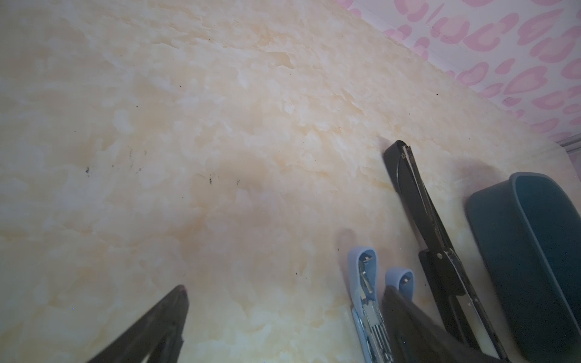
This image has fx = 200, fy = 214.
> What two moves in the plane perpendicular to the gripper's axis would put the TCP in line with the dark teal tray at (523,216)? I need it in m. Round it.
Shift 0.30 metres to the right and 0.06 metres down.
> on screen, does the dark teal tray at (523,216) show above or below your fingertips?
The dark teal tray at (523,216) appears above the fingertips in the picture.
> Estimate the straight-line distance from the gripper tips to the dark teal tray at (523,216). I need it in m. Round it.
0.33 metres away.
